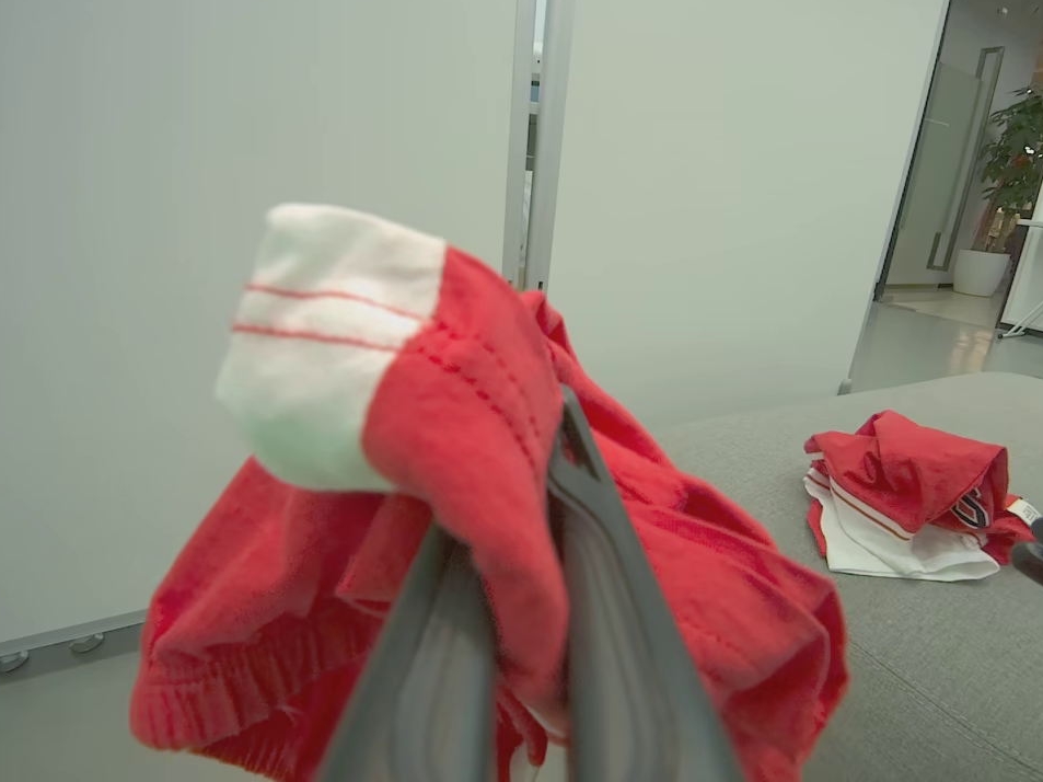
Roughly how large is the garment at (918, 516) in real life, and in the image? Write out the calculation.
Real span ≈ 12.5 cm
Edge pixels: (918, 425), (918, 578)
Span in the image = 578 − 425 = 153 px
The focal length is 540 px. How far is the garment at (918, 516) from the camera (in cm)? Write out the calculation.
Distance from the camera = focal length × real span ÷ span in the image = 540 × 12.5 ÷ 153 = 44.1 cm
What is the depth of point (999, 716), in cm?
33.7
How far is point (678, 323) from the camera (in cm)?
101.3
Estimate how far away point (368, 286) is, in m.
0.070
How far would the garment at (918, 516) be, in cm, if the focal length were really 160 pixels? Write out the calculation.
Distance from the camera = focal length × real span ÷ span in the image = 160 × 12.5 ÷ 153 = 13.1 cm
